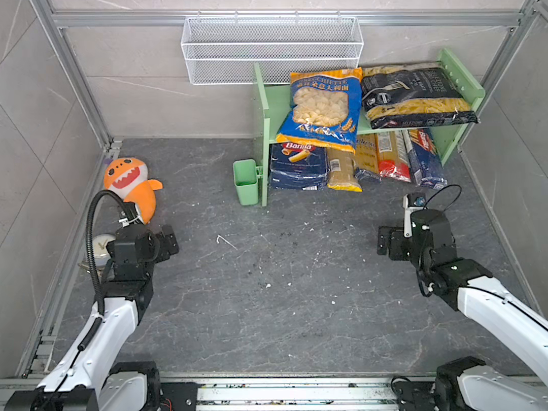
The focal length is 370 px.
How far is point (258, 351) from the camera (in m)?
0.820
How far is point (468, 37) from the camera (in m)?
0.992
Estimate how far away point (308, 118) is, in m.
0.807
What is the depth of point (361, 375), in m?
0.795
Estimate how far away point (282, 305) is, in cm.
88.2
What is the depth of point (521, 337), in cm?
48.8
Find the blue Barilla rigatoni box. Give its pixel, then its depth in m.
(292, 165), 0.920 m
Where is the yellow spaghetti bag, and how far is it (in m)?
(342, 162), 0.961 m
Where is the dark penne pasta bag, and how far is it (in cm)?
(398, 95), 85.7 cm
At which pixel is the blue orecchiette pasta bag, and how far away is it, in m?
(323, 110), 0.825 m
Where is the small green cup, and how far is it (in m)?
(248, 173), 1.032 m
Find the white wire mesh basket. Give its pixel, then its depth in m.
(236, 43), 0.935 m
